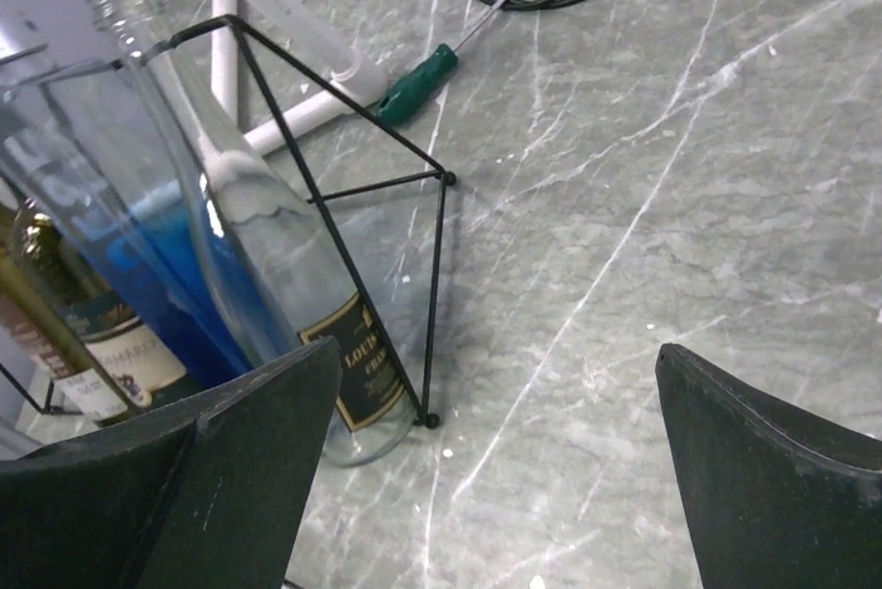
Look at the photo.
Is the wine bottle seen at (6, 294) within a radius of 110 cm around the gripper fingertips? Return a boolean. True
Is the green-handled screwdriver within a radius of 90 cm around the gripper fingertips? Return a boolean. True
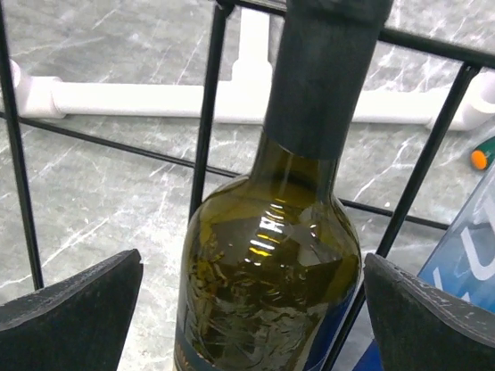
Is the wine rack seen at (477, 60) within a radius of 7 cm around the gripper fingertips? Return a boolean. False
